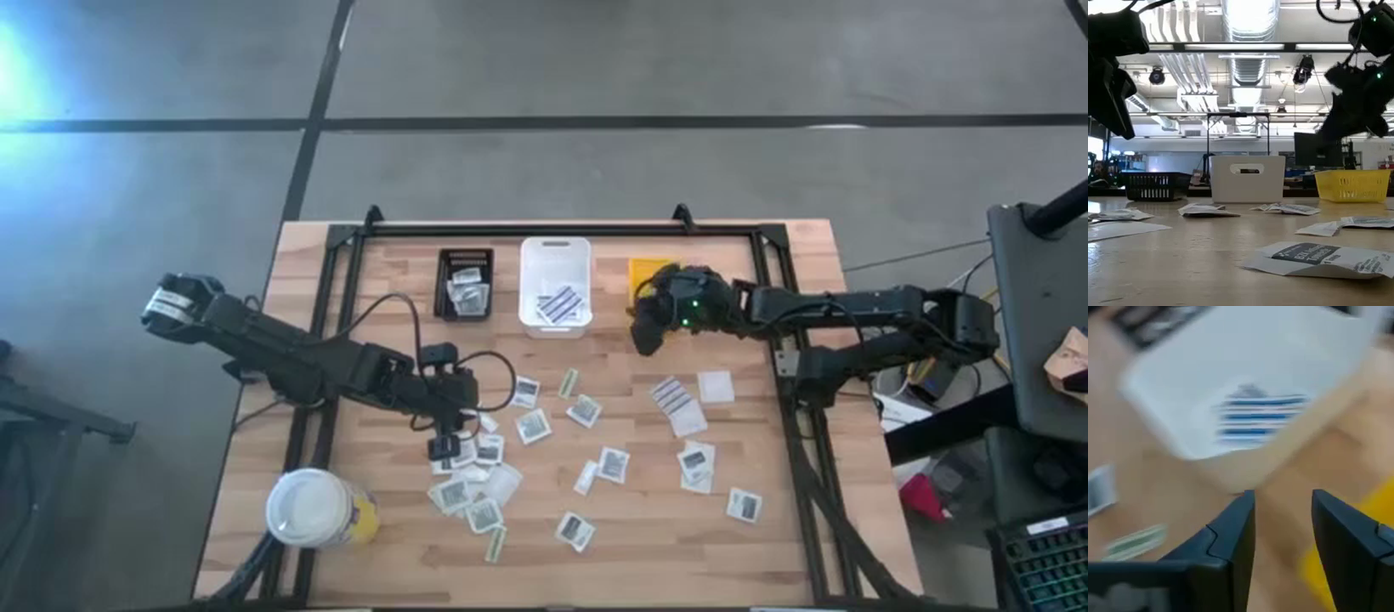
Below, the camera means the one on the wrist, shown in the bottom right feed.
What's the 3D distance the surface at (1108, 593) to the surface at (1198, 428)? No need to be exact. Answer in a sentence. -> Measured in 3D, the distance from the surface at (1108, 593) to the surface at (1198, 428) is 26 cm.
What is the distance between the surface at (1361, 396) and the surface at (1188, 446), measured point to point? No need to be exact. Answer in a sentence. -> Going straight from the surface at (1361, 396) to the surface at (1188, 446) covers 17 cm.
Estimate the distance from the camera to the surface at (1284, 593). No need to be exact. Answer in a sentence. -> Relative to the camera, the surface at (1284, 593) sits at a depth of 20 cm.
